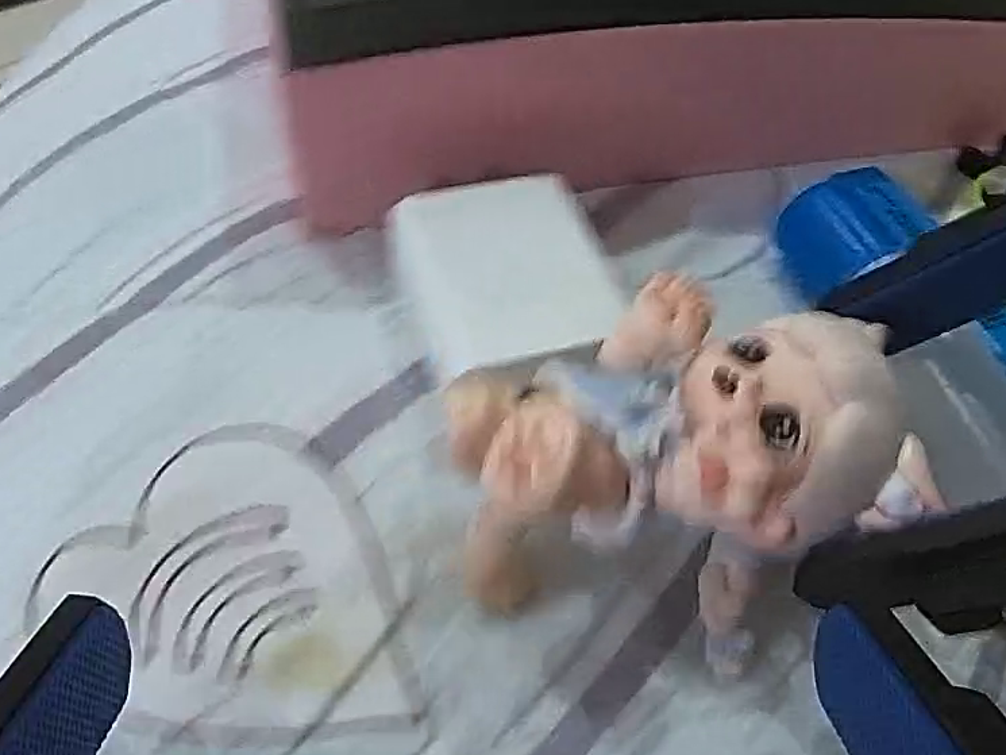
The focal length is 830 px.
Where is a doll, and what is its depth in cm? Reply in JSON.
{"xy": [773, 439], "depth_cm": 11.3}
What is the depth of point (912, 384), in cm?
16.4
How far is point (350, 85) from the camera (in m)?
0.169
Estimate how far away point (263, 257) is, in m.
0.187
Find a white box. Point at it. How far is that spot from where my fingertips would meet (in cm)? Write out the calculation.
Where the fingertips would meet: pixel (463, 579), depth: about 13.1 cm
White box: pixel (503, 274), depth: about 16.0 cm
Ahead = object depth - fingertip depth = 16.0 - 13.1 = 2.9 cm
Right of the fingertips: about 0.8 cm
Down from the fingertips: about -5.2 cm
Distance = sqrt(ahead^2 + right^2 + down^2) = sqrt(2.9^2 + 0.8^2 + (-5.2)^2) = 6.0 cm
